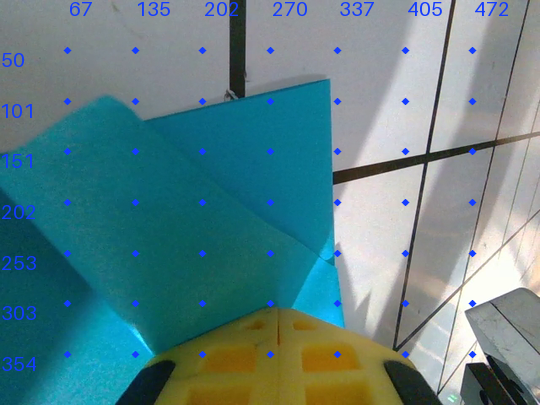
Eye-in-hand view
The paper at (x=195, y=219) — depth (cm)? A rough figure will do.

7 cm

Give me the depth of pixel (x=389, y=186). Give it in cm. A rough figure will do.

12 cm

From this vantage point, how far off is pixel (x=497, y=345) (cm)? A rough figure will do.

11 cm

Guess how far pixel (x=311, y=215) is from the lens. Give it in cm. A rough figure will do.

9 cm

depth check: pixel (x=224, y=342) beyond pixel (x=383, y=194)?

No

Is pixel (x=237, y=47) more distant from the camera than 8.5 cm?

No

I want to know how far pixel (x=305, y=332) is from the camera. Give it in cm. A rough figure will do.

8 cm

